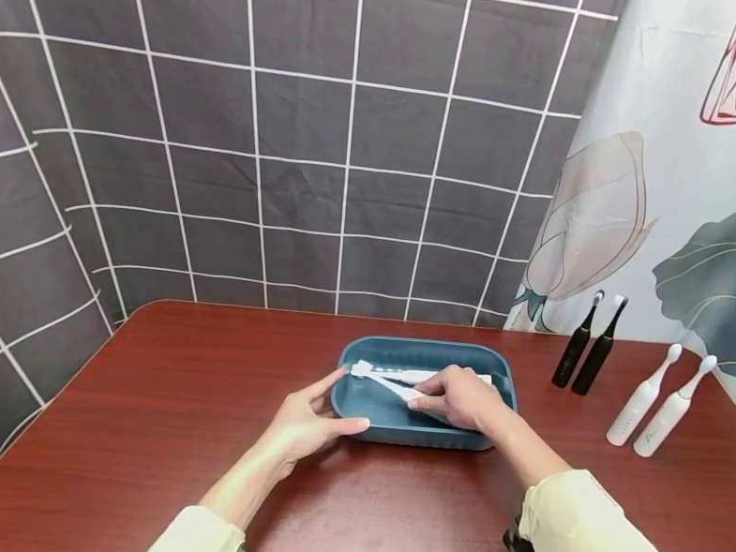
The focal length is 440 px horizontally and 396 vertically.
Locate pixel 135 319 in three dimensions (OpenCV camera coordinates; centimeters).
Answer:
(-37.3, 7.7, 76.5)

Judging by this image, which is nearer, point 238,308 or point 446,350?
point 446,350

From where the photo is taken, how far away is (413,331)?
0.815 m

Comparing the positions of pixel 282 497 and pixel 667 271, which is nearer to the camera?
pixel 282 497

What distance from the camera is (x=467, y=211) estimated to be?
64.5 cm

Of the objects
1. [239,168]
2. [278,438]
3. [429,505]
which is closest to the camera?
[278,438]

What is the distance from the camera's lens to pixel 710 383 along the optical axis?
67.6 cm

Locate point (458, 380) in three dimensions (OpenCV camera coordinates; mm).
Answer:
(113, 144, 548)

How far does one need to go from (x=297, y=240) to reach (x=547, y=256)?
1.342 ft

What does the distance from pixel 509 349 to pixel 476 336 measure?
0.063m

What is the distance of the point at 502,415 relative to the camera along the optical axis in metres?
0.497

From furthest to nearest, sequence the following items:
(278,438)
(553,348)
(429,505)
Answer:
(553,348) → (429,505) → (278,438)

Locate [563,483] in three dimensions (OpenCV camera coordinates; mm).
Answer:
(181, 213, 401)

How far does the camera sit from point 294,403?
54.0 cm

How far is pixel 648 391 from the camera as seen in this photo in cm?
52.9

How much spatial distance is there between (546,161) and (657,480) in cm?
49.0

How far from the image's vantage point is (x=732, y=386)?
655mm

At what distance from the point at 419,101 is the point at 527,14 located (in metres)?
0.166

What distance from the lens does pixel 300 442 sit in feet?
1.582

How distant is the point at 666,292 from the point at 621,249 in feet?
0.468

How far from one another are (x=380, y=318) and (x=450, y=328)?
0.426 ft

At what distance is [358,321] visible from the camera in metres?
0.806

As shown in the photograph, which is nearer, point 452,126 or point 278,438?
point 278,438
